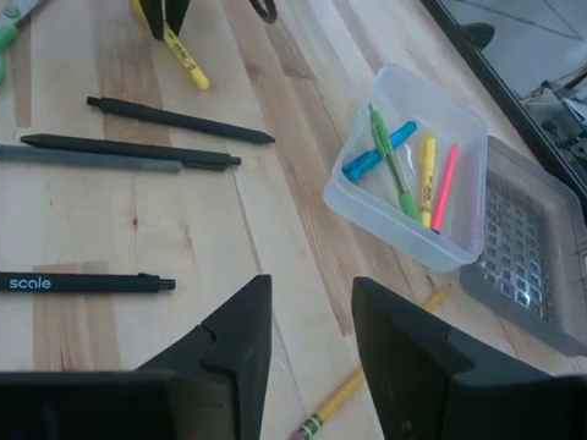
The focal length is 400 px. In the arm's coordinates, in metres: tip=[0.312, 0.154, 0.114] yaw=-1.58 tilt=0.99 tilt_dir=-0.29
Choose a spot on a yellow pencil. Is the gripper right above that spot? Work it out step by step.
Yellow pencil: pixel (328, 414)
Spot straight below the gripper: (199, 380)
Error right in the image ≈ 0.077 m
Error up in the image ≈ -0.012 m
Image right, in the arm's axes = (cos(yaw), sin(yaw)) = (cos(-1.58), sin(-1.58)) = (-0.009, -1.000)
Image up, in the arm's axes = (-sin(yaw), cos(yaw)) = (1.000, -0.009)
Move = error right * image right + error up * image up = 0.077 * (-0.009, -1.000) + (-0.012) * (1.000, -0.009) = (-0.013, -0.077) m
Goal = tip + move = (0.312, 0.154) + (-0.013, -0.077) = (0.299, 0.077) m
Distance to move = sqrt((-0.013)^2 + (-0.077)^2) = 0.078 m
Lined up (within 0.02 m)? 0.078 >= 0.02, so no
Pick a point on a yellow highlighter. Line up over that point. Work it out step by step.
Yellow highlighter: pixel (428, 148)
Spot straight below the gripper: (199, 380)
Error right in the image ≈ 0.211 m
Error up in the image ≈ 0.243 m
Image right, in the arm's axes = (cos(yaw), sin(yaw)) = (cos(-1.58), sin(-1.58)) = (-0.009, -1.000)
Image up, in the arm's axes = (-sin(yaw), cos(yaw)) = (1.000, -0.009)
Move = error right * image right + error up * image up = 0.211 * (-0.009, -1.000) + 0.243 * (1.000, -0.009) = (0.241, -0.213) m
Goal = tip + move = (0.312, 0.154) + (0.241, -0.213) = (0.553, -0.059) m
Distance to move = sqrt(0.241^2 + (-0.213)^2) = 0.322 m
Lined up before the move (within 0.02 m)? 0.322 >= 0.02, so no
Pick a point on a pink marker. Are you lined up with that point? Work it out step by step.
Pink marker: pixel (455, 147)
Spot straight below the gripper: (199, 380)
Error right in the image ≈ 0.258 m
Error up in the image ≈ 0.264 m
Image right, in the arm's axes = (cos(yaw), sin(yaw)) = (cos(-1.58), sin(-1.58)) = (-0.009, -1.000)
Image up, in the arm's axes = (-sin(yaw), cos(yaw)) = (1.000, -0.009)
Move = error right * image right + error up * image up = 0.258 * (-0.009, -1.000) + 0.264 * (1.000, -0.009) = (0.262, -0.260) m
Goal = tip + move = (0.312, 0.154) + (0.262, -0.260) = (0.574, -0.106) m
Distance to move = sqrt(0.262^2 + (-0.260)^2) = 0.369 m
Lined up (within 0.02 m)? 0.369 >= 0.02, so no
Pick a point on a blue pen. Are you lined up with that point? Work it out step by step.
Blue pen: pixel (363, 164)
Spot straight below the gripper: (199, 380)
Error right in the image ≈ 0.122 m
Error up in the image ≈ 0.187 m
Image right, in the arm's axes = (cos(yaw), sin(yaw)) = (cos(-1.58), sin(-1.58)) = (-0.009, -1.000)
Image up, in the arm's axes = (-sin(yaw), cos(yaw)) = (1.000, -0.009)
Move = error right * image right + error up * image up = 0.122 * (-0.009, -1.000) + 0.187 * (1.000, -0.009) = (0.186, -0.124) m
Goal = tip + move = (0.312, 0.154) + (0.186, -0.124) = (0.498, 0.030) m
Distance to move = sqrt(0.186^2 + (-0.124)^2) = 0.224 m
Lined up (within 0.02 m)? 0.224 >= 0.02, so no
